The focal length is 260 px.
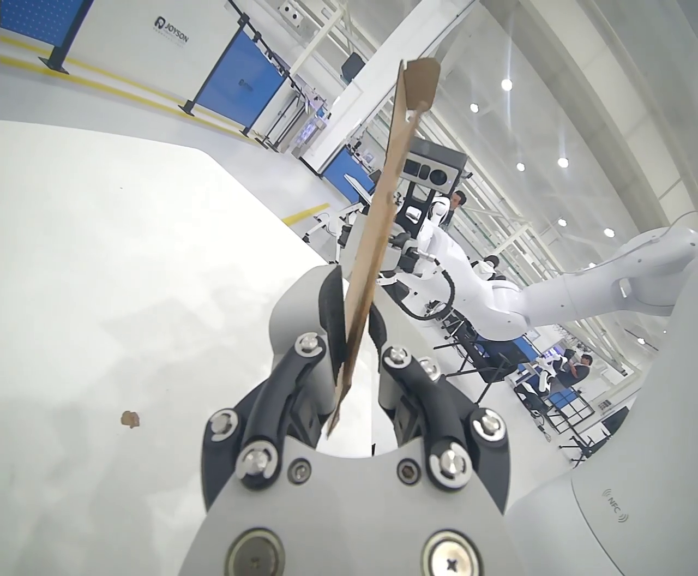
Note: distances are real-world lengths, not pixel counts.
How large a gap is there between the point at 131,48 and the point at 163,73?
14.86 inches

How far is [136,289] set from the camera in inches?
9.88

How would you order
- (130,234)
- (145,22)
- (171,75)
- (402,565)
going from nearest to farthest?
(402,565), (130,234), (145,22), (171,75)

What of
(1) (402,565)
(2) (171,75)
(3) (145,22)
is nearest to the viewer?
(1) (402,565)

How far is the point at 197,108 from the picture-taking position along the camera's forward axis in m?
2.850

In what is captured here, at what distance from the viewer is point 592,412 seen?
15.447 ft

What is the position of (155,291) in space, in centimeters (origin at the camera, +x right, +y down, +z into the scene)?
(-21.1, 0.3, 26.7)

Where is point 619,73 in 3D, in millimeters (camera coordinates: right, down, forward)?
(3389, -2761, 2864)

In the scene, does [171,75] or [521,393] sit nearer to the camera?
[171,75]

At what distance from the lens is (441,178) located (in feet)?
0.875

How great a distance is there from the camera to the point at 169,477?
169mm

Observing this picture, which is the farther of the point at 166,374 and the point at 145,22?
the point at 145,22

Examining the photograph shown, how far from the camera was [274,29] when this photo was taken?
4412 mm

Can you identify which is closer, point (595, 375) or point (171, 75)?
point (171, 75)

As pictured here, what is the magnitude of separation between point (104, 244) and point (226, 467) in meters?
0.315

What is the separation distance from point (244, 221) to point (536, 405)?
5.840 metres

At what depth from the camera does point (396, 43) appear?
3868 mm

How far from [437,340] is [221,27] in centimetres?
417.2

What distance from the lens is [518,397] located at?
4.714 metres

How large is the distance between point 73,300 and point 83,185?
178 mm

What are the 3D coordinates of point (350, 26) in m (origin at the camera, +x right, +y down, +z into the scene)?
(-0.107, -4.913, 4.611)

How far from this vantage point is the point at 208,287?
1.079ft

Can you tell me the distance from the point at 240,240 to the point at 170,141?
230.4 centimetres
